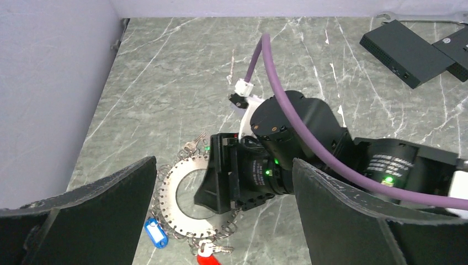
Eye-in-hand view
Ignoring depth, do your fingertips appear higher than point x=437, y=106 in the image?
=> no
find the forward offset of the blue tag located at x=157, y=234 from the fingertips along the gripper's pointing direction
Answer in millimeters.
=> 31 millimeters
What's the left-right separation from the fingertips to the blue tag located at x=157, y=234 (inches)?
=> left by 4.5 inches
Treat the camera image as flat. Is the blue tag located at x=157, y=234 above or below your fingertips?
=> below
